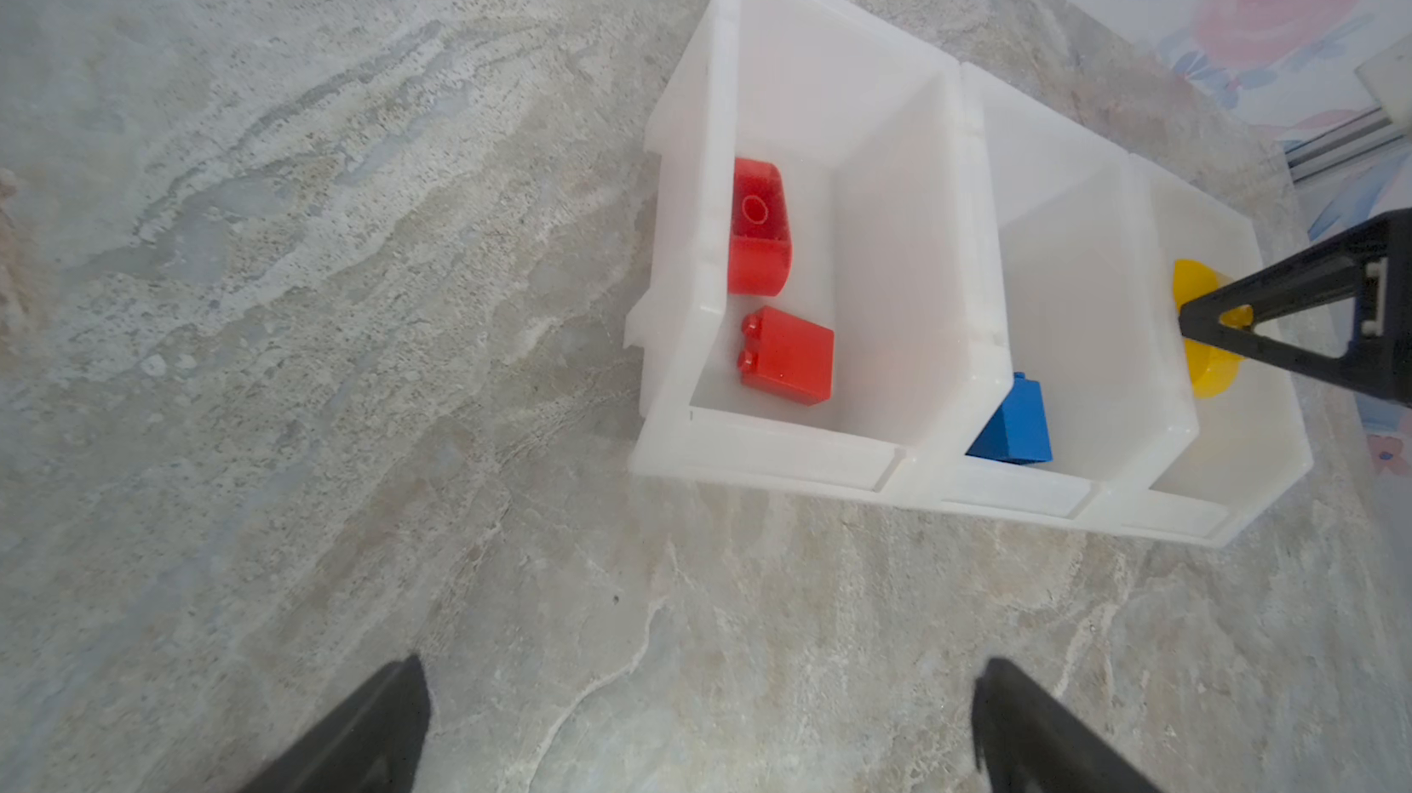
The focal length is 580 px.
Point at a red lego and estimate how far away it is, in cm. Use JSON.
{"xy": [783, 362], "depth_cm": 25.2}
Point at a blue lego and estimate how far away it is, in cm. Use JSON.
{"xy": [1010, 440], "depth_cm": 27.5}
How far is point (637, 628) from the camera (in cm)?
21.5
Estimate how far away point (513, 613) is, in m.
0.20
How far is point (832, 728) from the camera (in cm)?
23.8
